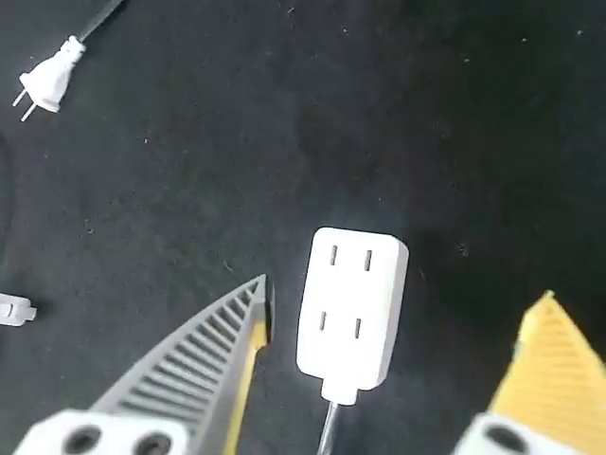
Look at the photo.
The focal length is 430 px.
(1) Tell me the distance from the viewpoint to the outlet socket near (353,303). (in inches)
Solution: Around 5.7in.
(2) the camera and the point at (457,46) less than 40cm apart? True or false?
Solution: True
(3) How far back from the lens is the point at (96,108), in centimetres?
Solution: 25.7cm or so.
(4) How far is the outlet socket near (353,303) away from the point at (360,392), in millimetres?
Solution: Straight line: 43mm.
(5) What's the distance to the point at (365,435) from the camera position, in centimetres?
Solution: Estimated at 16.1cm.
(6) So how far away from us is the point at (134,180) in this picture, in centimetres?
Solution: Its depth is about 23.4cm.
